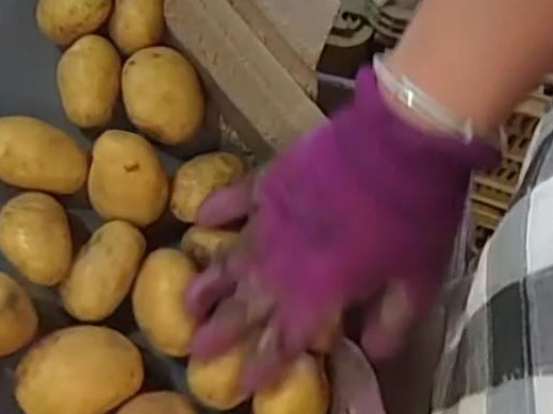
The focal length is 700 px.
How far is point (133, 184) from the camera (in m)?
0.37
